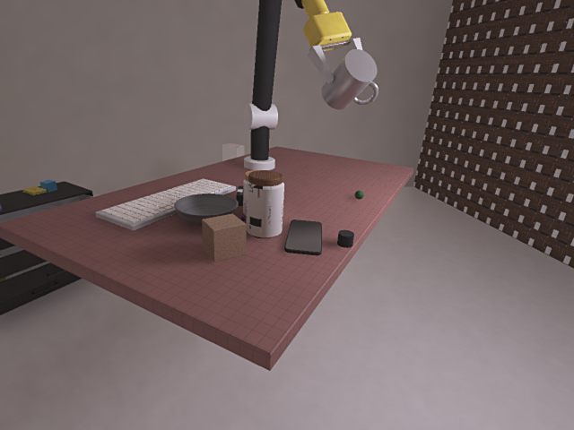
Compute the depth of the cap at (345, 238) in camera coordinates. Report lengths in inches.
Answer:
~26.7 inches
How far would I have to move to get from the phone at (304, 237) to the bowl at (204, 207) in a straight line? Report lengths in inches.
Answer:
~11.0 inches
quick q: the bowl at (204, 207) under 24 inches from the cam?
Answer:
no
